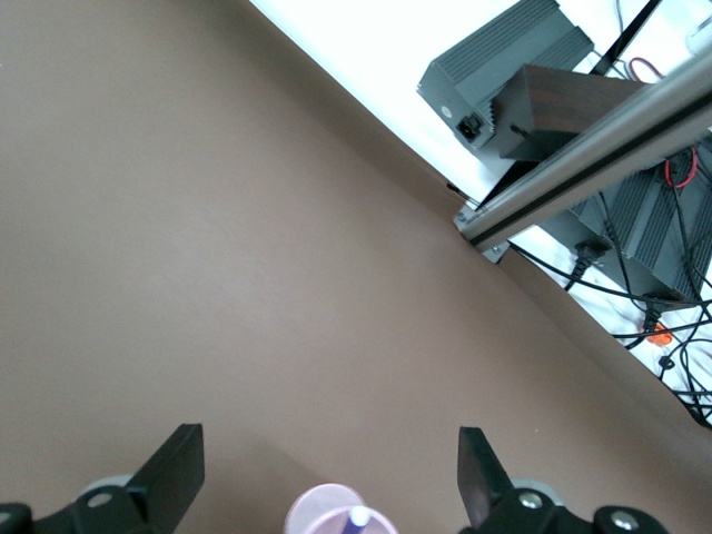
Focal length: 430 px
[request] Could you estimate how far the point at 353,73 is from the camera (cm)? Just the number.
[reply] 54.7
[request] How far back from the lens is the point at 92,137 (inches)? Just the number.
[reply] 17.7
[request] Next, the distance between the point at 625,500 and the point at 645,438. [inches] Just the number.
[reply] 3.0
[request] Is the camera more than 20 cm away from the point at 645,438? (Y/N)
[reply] Y.
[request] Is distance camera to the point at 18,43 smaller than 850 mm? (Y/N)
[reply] Y.
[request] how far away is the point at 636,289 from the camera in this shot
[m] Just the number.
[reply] 0.556
